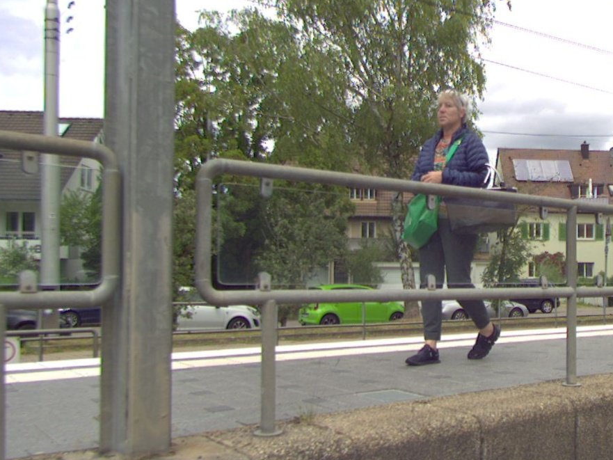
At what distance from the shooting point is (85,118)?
43899mm

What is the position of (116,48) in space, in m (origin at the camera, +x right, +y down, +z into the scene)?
(-0.56, -0.53, 2.27)

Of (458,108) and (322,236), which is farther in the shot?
(458,108)

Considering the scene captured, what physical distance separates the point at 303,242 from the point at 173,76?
688 millimetres

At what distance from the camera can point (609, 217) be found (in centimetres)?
339

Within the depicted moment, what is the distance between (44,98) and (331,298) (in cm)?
1398

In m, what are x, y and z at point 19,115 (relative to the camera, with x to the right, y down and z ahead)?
(-16.55, -6.43, 44.71)

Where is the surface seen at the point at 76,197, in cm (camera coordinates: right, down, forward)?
(-1230, -158, 4059)

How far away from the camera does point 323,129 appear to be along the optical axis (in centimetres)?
1852

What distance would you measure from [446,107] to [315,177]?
205cm

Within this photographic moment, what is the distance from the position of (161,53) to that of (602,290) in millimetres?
2384

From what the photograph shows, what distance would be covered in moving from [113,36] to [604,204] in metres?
2.46

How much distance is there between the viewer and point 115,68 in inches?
89.4

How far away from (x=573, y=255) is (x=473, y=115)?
150 cm

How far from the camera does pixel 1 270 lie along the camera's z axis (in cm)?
3437

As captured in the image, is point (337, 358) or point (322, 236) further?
point (337, 358)

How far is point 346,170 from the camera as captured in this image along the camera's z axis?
260cm

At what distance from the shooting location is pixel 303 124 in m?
20.4

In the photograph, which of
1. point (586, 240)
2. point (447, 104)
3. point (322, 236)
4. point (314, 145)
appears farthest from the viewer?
point (314, 145)

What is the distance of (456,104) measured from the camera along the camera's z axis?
14.2 ft

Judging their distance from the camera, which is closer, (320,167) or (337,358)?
(320,167)

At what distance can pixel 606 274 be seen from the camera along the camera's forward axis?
3404 mm

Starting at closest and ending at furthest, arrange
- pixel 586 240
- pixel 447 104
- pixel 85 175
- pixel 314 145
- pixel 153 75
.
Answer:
pixel 153 75 < pixel 586 240 < pixel 447 104 < pixel 314 145 < pixel 85 175
